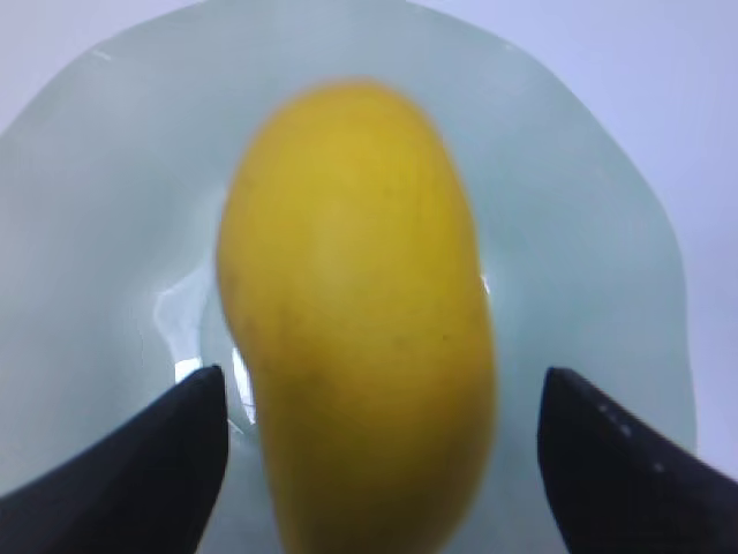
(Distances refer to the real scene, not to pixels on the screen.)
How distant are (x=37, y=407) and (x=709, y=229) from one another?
248 millimetres

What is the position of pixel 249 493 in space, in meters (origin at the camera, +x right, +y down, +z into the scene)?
(-0.037, 0.074, 0.178)

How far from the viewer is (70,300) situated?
0.573ft

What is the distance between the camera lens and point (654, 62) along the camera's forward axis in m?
0.25

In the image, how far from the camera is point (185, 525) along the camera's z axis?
9.8 centimetres

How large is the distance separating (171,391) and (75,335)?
3.60 inches

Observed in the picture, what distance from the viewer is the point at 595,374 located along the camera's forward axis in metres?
0.17

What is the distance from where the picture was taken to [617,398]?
0.547 ft

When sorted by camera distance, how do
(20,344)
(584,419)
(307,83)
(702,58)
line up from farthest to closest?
1. (702,58)
2. (307,83)
3. (20,344)
4. (584,419)

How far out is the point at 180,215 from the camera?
19.5 cm

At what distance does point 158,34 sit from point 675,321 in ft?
0.68

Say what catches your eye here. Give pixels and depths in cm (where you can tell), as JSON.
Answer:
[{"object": "mango", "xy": [359, 324]}, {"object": "plate", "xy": [577, 208], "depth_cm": 18.0}]

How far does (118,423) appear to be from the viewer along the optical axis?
0.591 feet

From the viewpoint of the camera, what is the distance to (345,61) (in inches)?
7.14

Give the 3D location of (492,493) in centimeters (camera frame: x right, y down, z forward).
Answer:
(3.9, 7.4, 17.9)

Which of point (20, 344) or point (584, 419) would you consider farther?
point (20, 344)

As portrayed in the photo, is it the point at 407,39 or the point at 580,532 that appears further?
the point at 407,39

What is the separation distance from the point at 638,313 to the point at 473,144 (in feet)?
0.23
